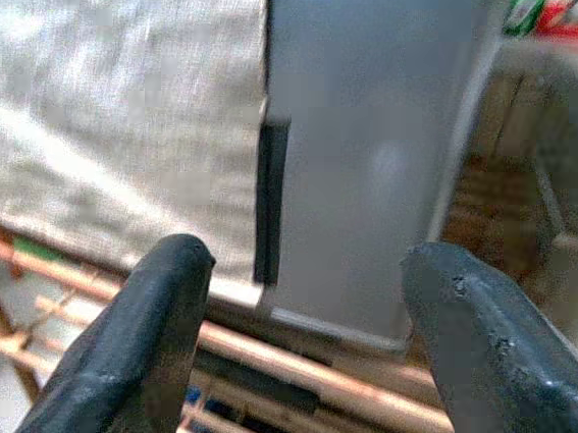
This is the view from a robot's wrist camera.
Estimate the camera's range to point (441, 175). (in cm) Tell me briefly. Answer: Judging by eye, point (441, 175) is 20.9 cm from the camera.
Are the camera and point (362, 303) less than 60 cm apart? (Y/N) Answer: Y
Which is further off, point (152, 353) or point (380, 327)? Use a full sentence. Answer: Comparing point (152, 353) with point (380, 327), the object at greater depth is point (380, 327).
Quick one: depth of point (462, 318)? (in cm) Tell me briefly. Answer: The distance between the lens and point (462, 318) is 7.2 cm.
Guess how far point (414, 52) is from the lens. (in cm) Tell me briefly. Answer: The distance between the lens and point (414, 52) is 18.1 cm.
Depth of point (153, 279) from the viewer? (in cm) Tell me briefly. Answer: The distance from the camera to point (153, 279) is 7.2 cm.
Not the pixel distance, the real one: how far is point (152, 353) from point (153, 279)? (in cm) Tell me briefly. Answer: The 3D distance between point (152, 353) and point (153, 279) comes to 1.5 cm.
